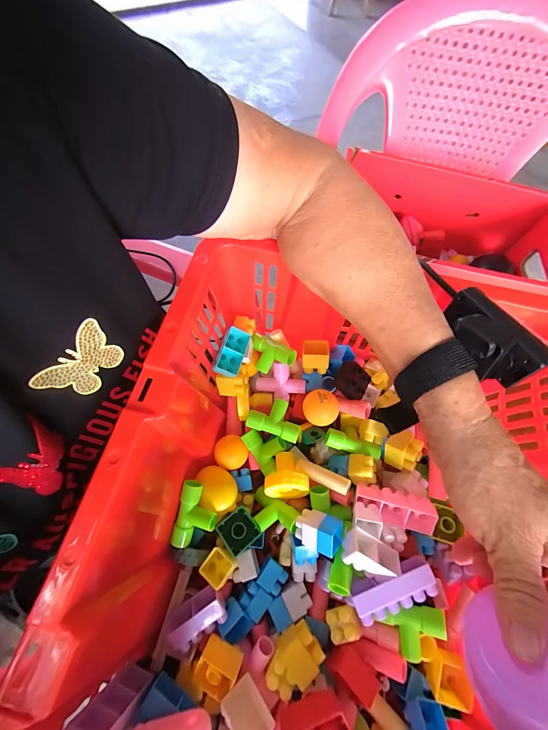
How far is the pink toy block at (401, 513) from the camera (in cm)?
27.7
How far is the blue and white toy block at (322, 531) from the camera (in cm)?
27.0
